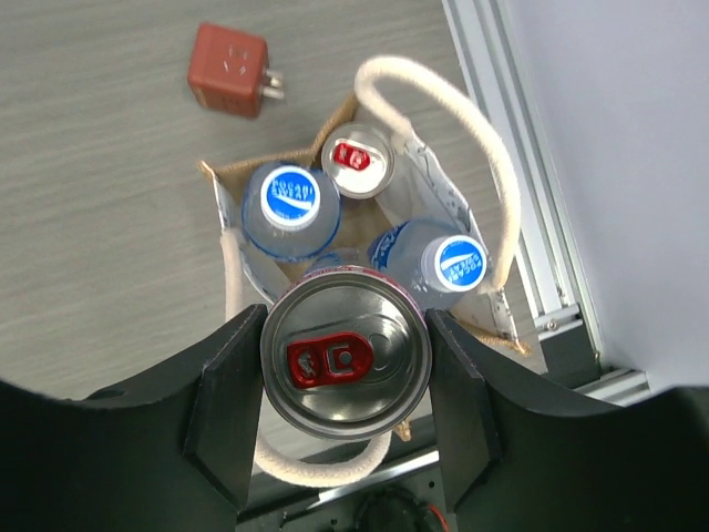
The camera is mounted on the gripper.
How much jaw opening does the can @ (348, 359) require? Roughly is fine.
5 centimeters.
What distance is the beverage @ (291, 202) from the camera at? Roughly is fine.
21 centimeters.
